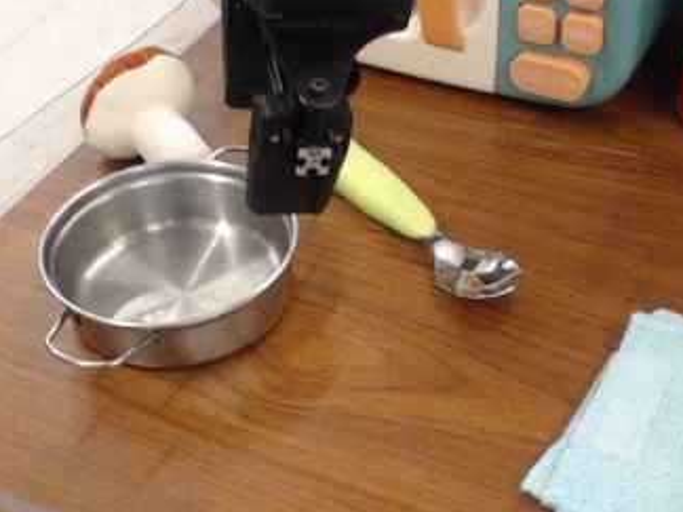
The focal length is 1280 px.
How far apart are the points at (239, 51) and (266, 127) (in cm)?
7.2
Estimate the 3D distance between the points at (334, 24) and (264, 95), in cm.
7.7
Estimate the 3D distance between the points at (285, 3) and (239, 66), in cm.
7.1
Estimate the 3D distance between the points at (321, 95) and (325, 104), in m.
0.004
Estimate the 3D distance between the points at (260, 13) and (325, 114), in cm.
4.1
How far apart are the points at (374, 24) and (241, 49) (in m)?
0.07
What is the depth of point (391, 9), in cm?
39.1
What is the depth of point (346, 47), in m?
0.38
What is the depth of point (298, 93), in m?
0.37
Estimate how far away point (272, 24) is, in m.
0.38
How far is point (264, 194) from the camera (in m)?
0.41
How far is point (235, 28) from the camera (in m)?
0.43
